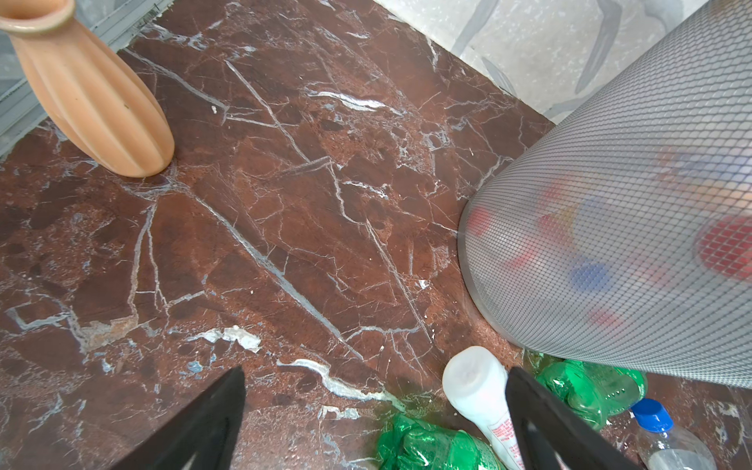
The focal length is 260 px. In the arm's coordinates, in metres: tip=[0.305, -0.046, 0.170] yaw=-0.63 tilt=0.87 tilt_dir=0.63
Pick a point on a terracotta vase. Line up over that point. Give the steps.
Terracotta vase: pixel (95, 96)
Spot straight below the gripper: (310, 358)
Offset right in the image ≈ -0.150 m
Offset up in the image ≈ 0.144 m
Image right, in the arm's axes = (cos(yaw), sin(yaw)) = (cos(-0.63), sin(-0.63)) = (0.808, -0.589)
Image up, in the arm's axes = (-sin(yaw), cos(yaw)) = (0.589, 0.808)
Move = offset right · image right + offset up · image up = -0.150 · (0.808, -0.589) + 0.144 · (0.589, 0.808) = (-0.036, 0.205) m
New position = tip + move = (0.305, -0.046) + (-0.036, 0.205) = (0.269, 0.159) m
Distance to move = √((-0.036)² + 0.205²) = 0.208 m
Lined up already (within 0.02 m)? 0.208 ≥ 0.02, so no
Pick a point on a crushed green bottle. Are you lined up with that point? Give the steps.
Crushed green bottle: pixel (416, 446)
Spot straight below the gripper: (310, 358)
Offset right in the image ≈ 0.078 m
Offset up in the image ≈ -0.057 m
Image right, in the arm's axes = (cos(yaw), sin(yaw)) = (cos(-0.63), sin(-0.63)) = (0.808, -0.589)
Image up, in the arm's axes = (-sin(yaw), cos(yaw)) = (0.589, 0.808)
Move = offset right · image right + offset up · image up = 0.078 · (0.808, -0.589) + (-0.057) · (0.589, 0.808) = (0.029, -0.092) m
New position = tip + move = (0.305, -0.046) + (0.029, -0.092) = (0.334, -0.138) m
Distance to move = √(0.029² + (-0.092)²) = 0.096 m
Lined up (within 0.02 m)? 0.096 ≥ 0.02, so no
